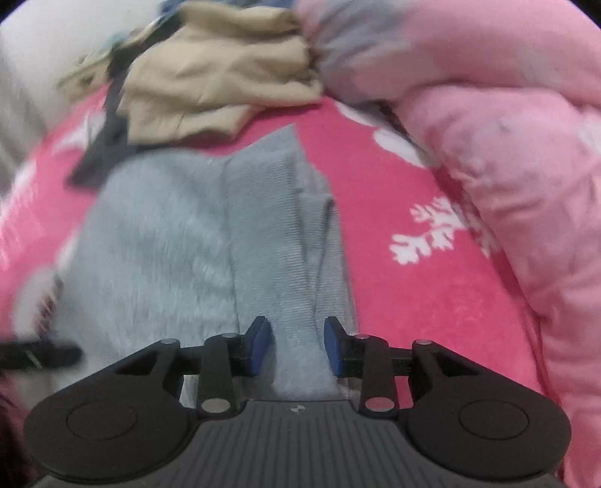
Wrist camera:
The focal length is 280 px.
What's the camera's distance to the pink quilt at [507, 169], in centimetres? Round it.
16 centimetres, roughly.
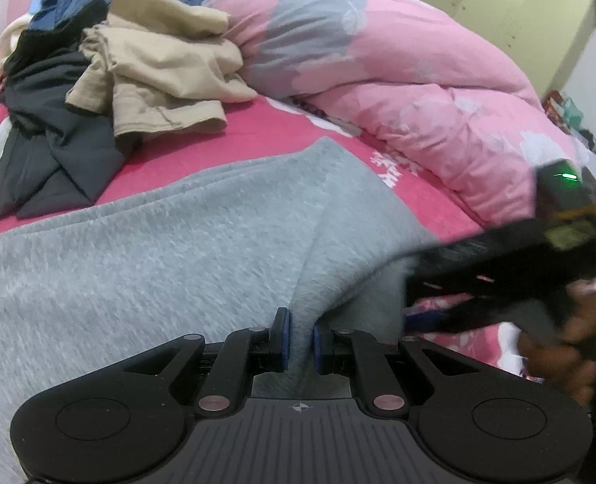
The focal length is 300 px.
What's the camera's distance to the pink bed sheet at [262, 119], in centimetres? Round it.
42 centimetres, roughly.
